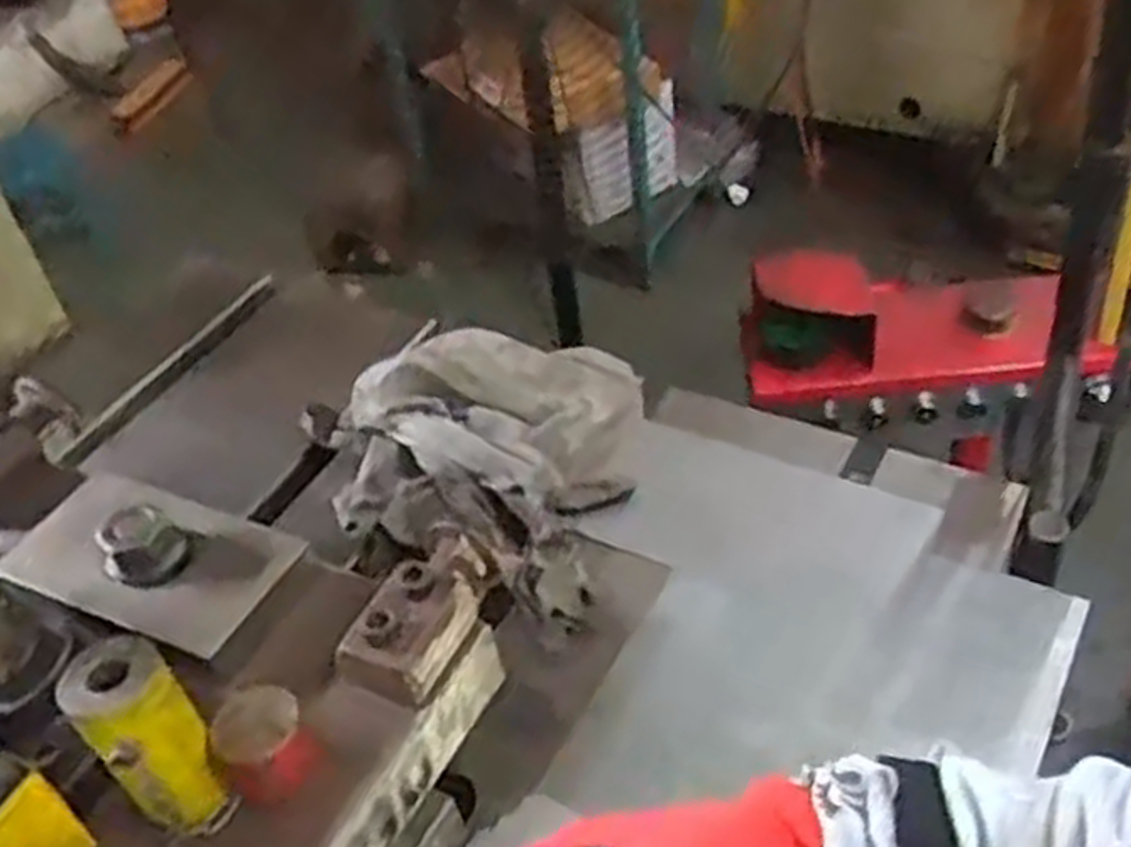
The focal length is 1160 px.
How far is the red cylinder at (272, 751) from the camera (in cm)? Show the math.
Opposite edges: (265, 684), (265, 804)
True size ≈ 5.5 cm
Size in the image = 804 - 684 = 120 px
Depth = focal length · true size / size in the image = 1160 · 5.5 / 120 = 53.2 cm
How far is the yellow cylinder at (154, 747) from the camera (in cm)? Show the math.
Opposite edges: (86, 646), (211, 833)
True size ≈ 9.7 cm
Size in the image = √((211 - 86)² + (833 - 646)²) = 225 px
Depth = focal length · true size / size in the image = 1160 · 9.7 / 225 = 50.0 cm
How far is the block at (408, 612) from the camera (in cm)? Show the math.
Opposite edges: (465, 542), (371, 691)
True size ≈ 8.6 cm
Size in the image = √((465 - 371)² + (691 - 542)²) = 176 px
Depth = focal length · true size / size in the image = 1160 · 8.6 / 176 = 56.7 cm
